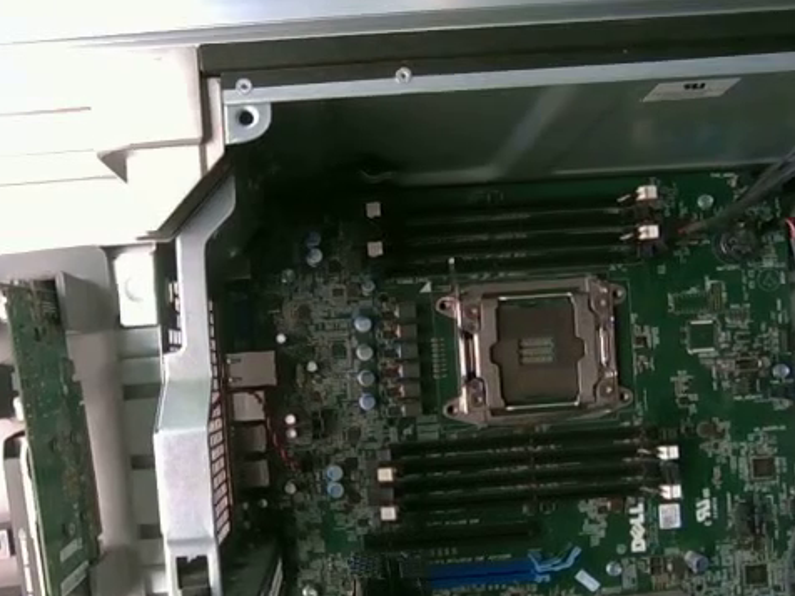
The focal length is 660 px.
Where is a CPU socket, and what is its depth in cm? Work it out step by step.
Pixel: (538, 363)
Endpoints: (459, 357), (613, 345)
Apparent size = √((613 - 459)² + (357 - 345)²) = 154 px
True size ≈ 8.3 cm
Distance from the camera = focal length · true size / apparent size = 660 · 8.3 / 154 = 35.6 cm
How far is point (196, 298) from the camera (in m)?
0.219
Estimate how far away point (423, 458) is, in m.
0.351
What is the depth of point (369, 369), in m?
0.353
